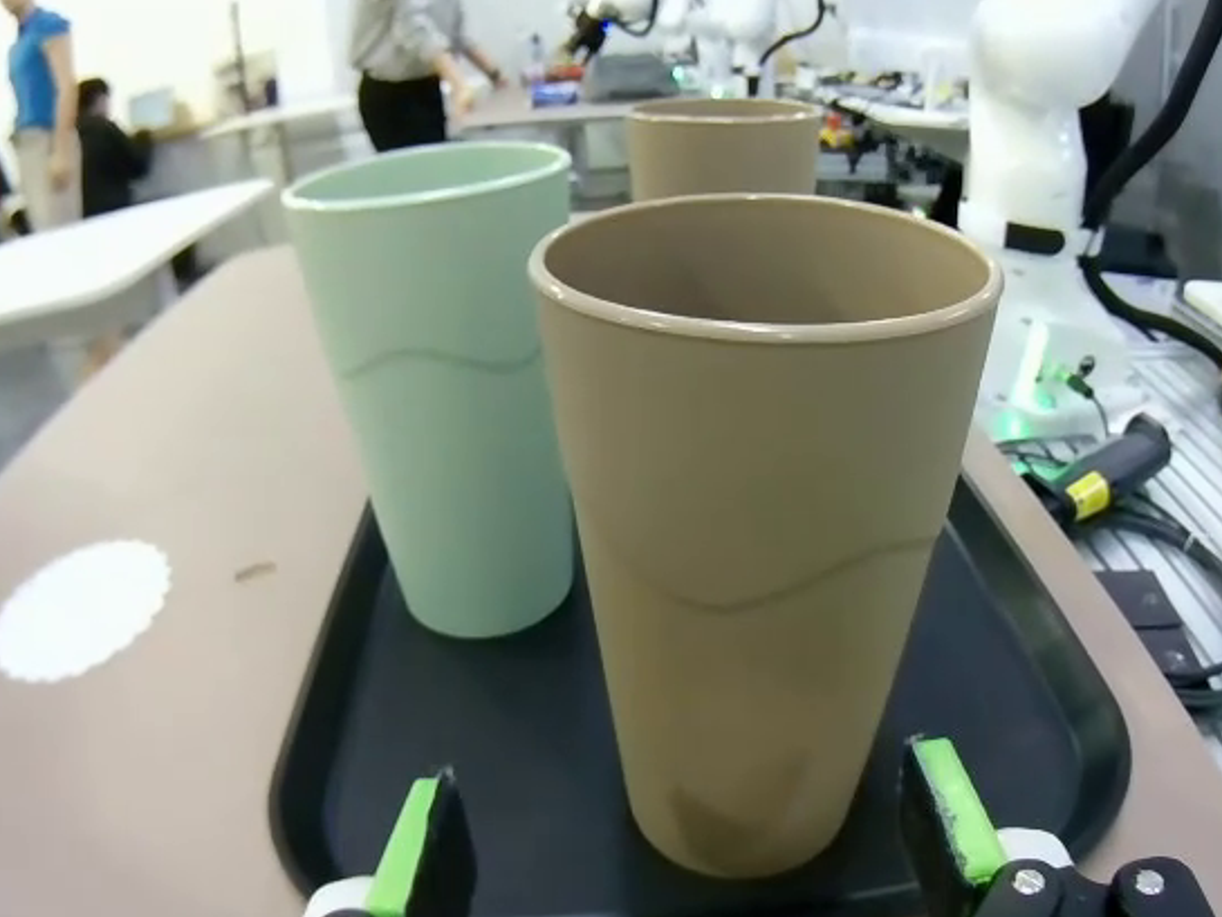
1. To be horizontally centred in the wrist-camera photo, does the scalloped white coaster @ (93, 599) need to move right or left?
right
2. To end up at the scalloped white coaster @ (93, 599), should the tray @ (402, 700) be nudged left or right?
left
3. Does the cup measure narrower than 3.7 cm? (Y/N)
N
